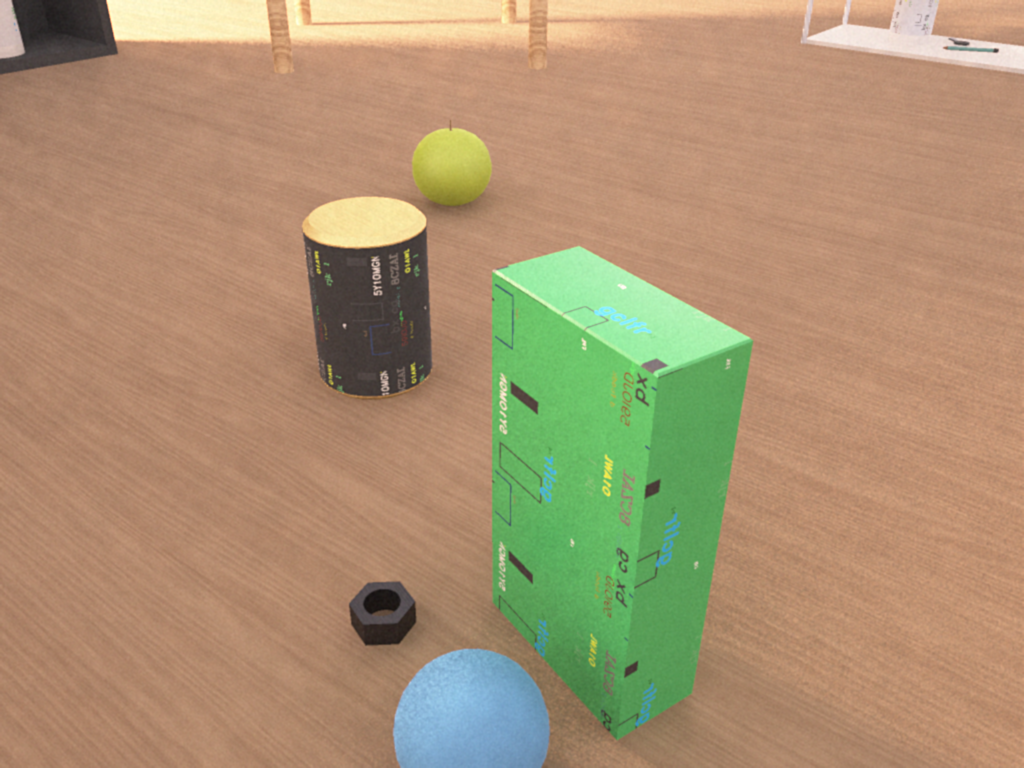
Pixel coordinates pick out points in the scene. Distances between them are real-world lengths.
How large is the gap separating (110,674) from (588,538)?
217mm

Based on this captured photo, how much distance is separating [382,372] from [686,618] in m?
0.274

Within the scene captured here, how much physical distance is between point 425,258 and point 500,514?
8.41 inches

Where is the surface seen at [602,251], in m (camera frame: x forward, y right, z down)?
(0.772, 0.078, -0.114)

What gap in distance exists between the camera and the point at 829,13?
181.0 cm

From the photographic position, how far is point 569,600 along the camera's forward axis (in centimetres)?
35.4

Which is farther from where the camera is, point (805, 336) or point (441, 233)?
point (441, 233)

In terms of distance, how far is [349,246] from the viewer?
20.01 inches

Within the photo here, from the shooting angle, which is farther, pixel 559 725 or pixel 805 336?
pixel 805 336

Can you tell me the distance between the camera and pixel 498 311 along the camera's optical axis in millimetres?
334

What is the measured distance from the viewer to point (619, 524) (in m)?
0.308

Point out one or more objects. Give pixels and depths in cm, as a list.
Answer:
- nut [387,624]: 39.0 cm

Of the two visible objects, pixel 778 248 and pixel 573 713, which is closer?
pixel 573 713

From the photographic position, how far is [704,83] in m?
1.293

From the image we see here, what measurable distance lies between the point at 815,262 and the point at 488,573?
46.1 centimetres

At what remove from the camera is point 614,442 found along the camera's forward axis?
0.970 feet

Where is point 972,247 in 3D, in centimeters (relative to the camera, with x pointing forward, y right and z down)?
(78.8, 40.6, -12.0)

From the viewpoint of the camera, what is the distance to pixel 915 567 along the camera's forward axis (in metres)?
0.442
